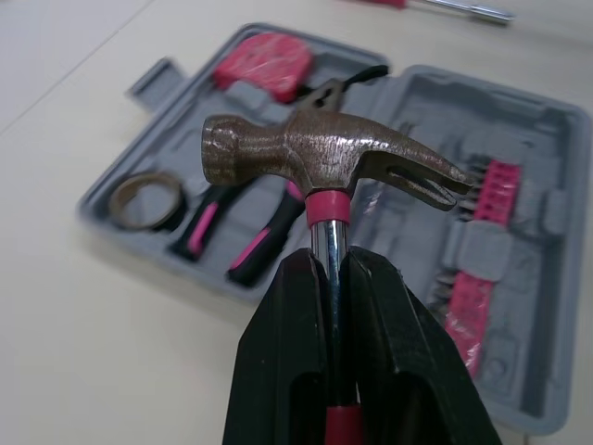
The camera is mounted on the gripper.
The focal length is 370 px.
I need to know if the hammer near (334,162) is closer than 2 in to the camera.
No
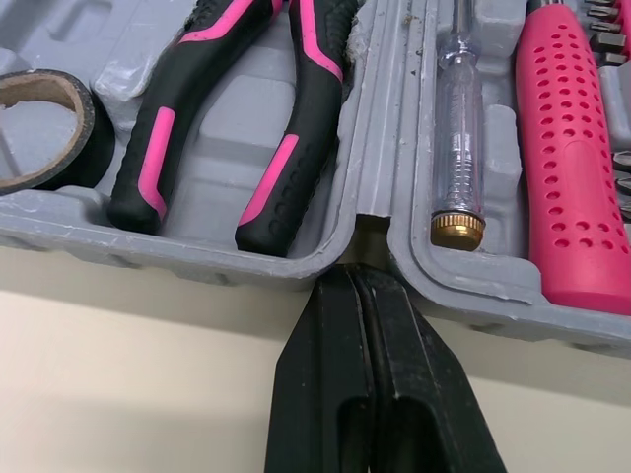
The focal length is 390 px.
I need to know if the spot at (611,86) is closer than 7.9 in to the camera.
Yes
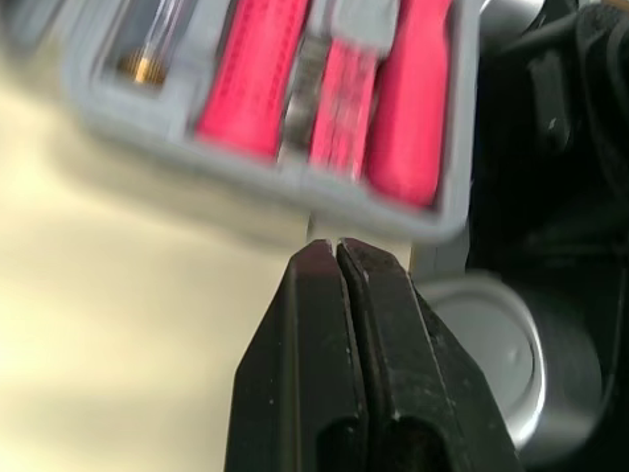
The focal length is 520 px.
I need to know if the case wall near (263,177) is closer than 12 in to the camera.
Yes
